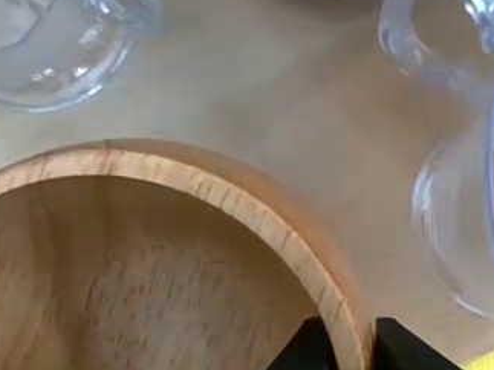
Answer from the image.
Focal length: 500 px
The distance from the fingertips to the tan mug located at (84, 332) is 72 mm.
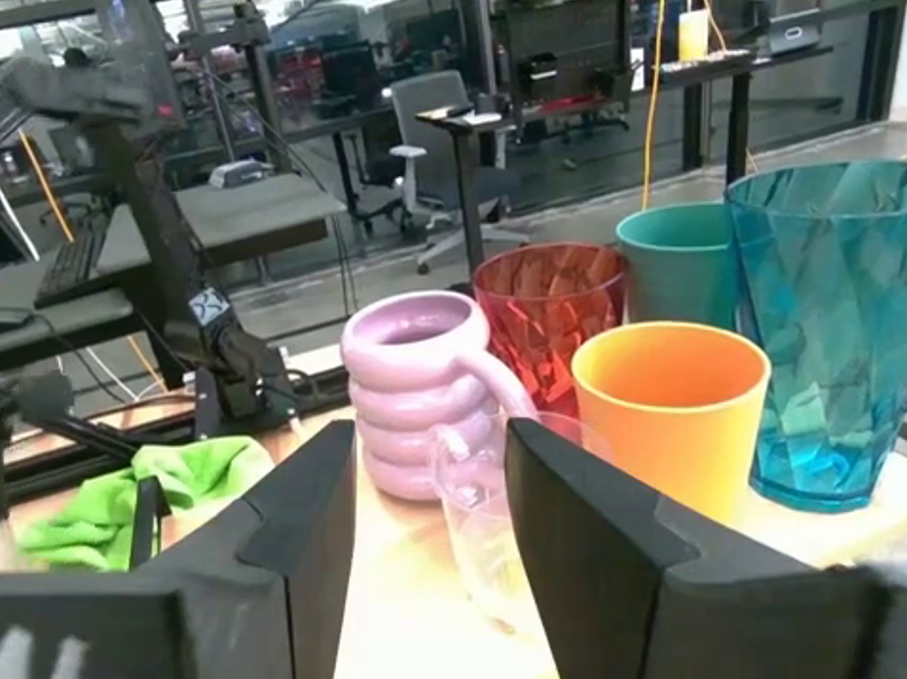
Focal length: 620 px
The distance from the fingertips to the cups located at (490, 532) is 182 mm.
